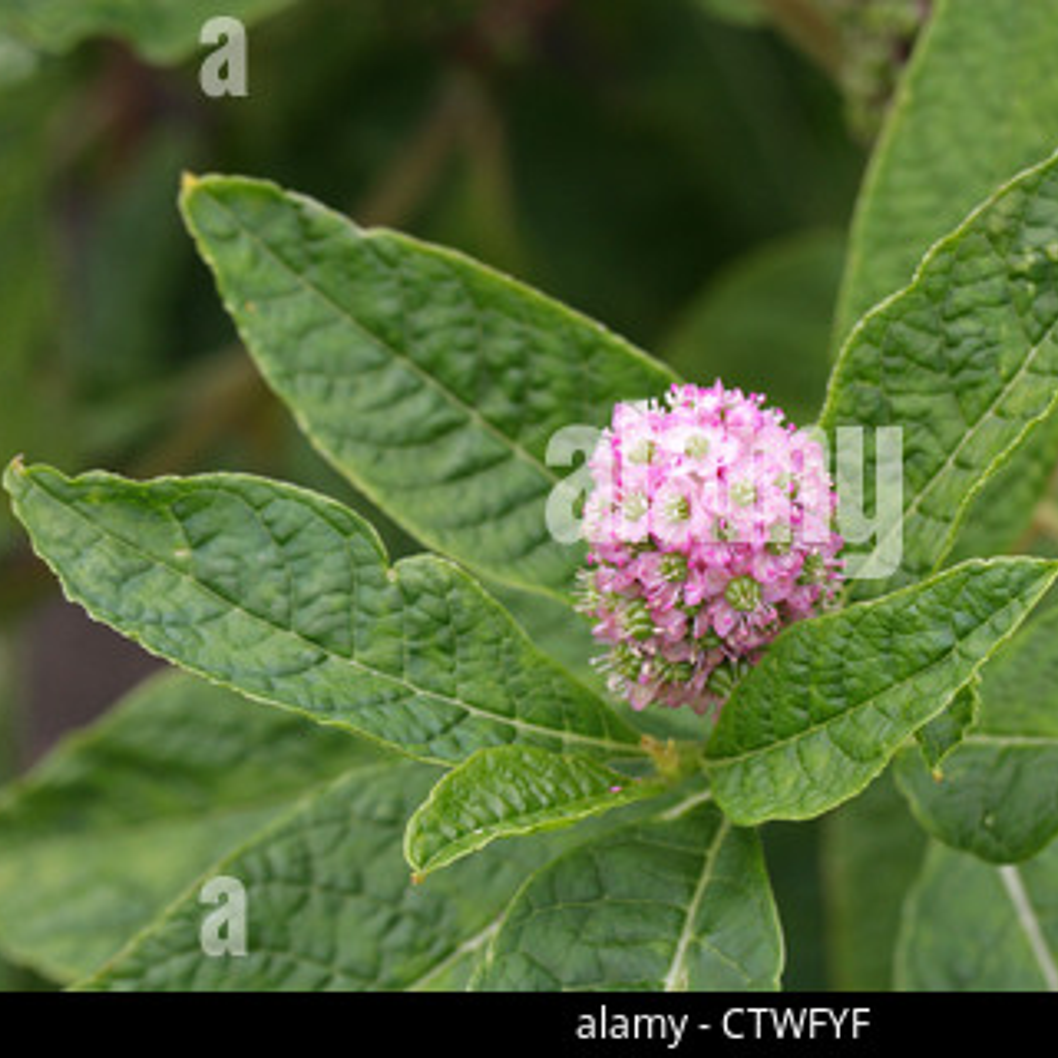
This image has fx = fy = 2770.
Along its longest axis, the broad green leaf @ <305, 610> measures 8 centimeters.
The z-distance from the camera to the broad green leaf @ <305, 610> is 35 centimeters.
